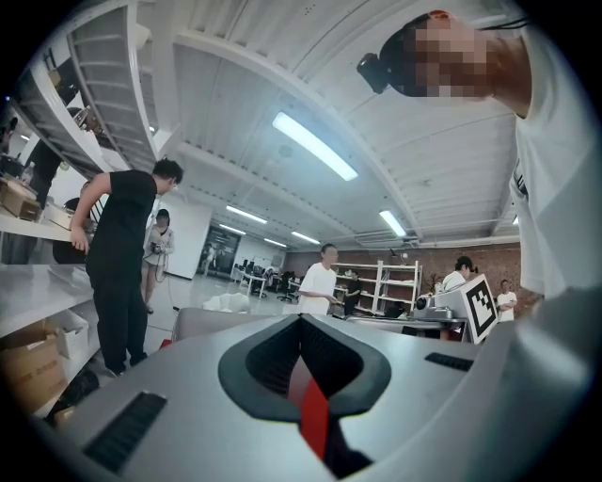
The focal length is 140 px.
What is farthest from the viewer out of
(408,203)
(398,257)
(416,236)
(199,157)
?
(398,257)

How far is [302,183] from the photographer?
109.51 inches

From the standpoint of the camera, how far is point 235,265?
5.11m

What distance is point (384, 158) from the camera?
66.84 inches

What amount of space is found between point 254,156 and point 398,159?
2352 mm

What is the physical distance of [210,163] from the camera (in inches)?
88.97

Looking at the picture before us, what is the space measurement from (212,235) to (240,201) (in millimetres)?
2047

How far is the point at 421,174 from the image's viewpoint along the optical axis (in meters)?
1.68

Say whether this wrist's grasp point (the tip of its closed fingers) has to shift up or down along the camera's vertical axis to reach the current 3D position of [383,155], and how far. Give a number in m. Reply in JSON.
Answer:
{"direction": "up", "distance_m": 1.305}

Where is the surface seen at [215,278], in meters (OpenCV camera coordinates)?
(-3.312, 1.356, 5.058)

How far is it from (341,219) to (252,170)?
2.68 meters

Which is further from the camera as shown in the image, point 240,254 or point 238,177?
point 240,254

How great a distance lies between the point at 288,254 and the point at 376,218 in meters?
3.82

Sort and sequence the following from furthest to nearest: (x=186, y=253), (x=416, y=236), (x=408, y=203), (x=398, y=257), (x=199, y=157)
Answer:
(x=186, y=253), (x=398, y=257), (x=416, y=236), (x=408, y=203), (x=199, y=157)

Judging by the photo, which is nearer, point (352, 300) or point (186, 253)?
point (352, 300)

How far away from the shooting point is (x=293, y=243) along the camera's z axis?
5.50 meters

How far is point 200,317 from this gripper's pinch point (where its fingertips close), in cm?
44.2

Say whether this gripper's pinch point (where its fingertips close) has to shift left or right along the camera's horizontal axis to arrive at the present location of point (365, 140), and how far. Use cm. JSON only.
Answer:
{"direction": "right", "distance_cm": 84.9}

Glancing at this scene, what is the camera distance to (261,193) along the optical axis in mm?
3501

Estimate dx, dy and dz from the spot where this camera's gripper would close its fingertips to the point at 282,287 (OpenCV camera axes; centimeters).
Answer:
(-69.1, 167.7, 534.2)

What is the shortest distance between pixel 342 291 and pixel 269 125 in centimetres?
476.0

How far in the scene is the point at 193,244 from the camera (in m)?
4.75

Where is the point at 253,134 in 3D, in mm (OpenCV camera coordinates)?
(-704, -1665, 1788)

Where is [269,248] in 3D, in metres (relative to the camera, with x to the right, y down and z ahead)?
(-1.229, 0.172, 5.653)

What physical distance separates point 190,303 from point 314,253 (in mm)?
4287

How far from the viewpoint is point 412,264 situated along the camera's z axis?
3508mm

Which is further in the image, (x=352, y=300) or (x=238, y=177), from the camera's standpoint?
(x=352, y=300)
